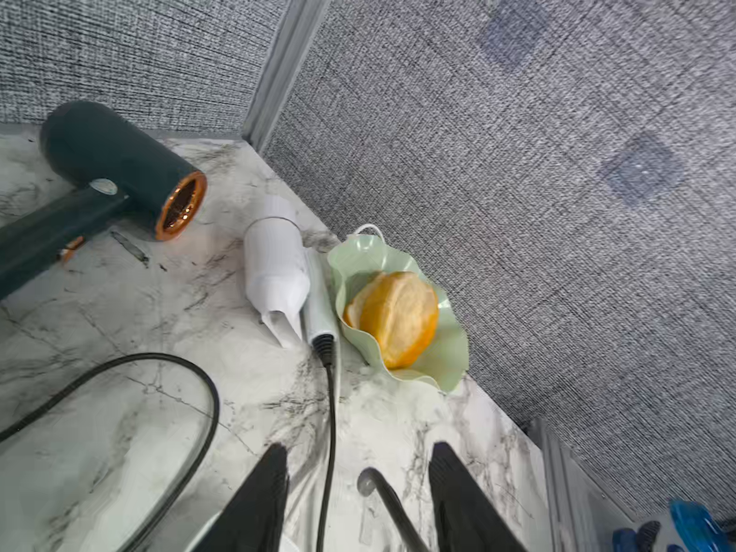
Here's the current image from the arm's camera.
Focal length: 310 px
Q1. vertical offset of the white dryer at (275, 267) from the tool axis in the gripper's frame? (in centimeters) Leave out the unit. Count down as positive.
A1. +3.4

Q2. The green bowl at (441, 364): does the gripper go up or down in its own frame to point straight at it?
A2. down

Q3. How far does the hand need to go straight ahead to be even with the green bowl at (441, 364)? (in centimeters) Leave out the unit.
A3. 23.0

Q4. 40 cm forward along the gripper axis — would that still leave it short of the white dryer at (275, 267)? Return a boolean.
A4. False

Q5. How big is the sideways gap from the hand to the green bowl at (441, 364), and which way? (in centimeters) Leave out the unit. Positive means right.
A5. +10.8

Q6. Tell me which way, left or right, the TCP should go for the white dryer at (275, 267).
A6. left

